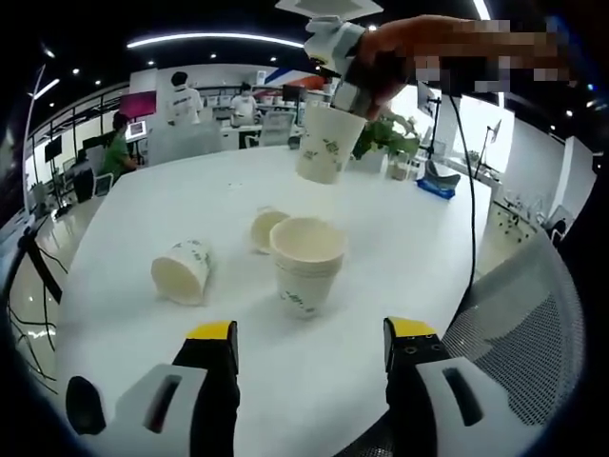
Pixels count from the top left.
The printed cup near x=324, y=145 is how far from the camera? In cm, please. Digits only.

19.2

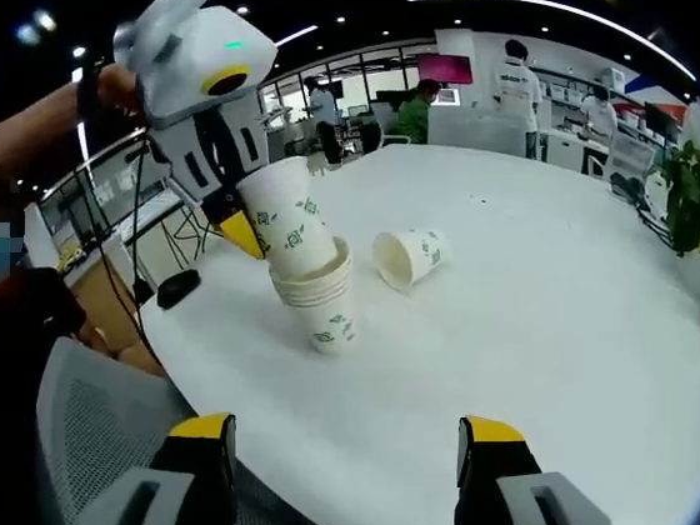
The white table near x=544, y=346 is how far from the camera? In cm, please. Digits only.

21.7

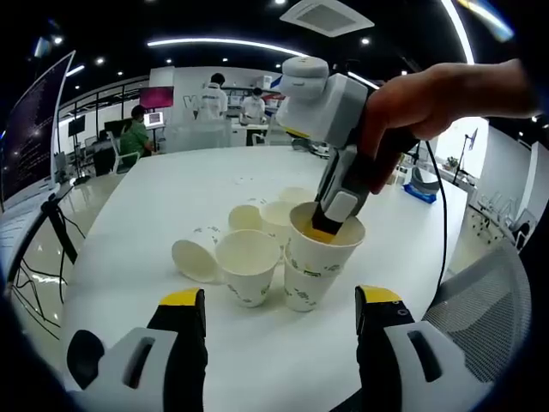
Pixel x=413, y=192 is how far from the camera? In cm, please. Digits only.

65.1

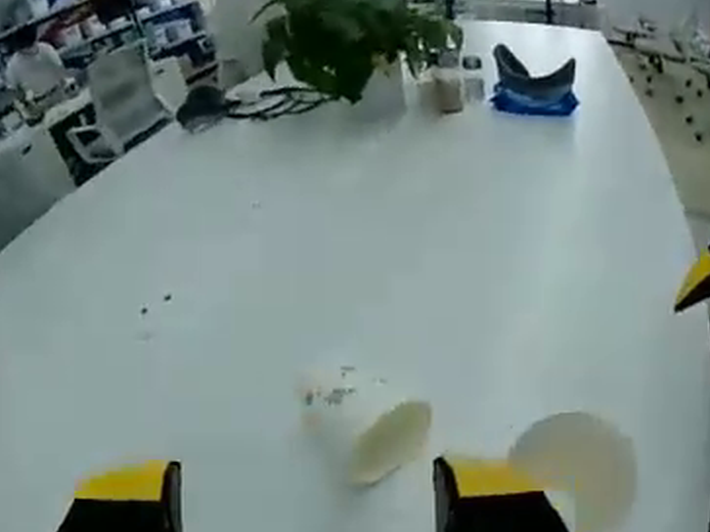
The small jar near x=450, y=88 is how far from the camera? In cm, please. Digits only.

76.1

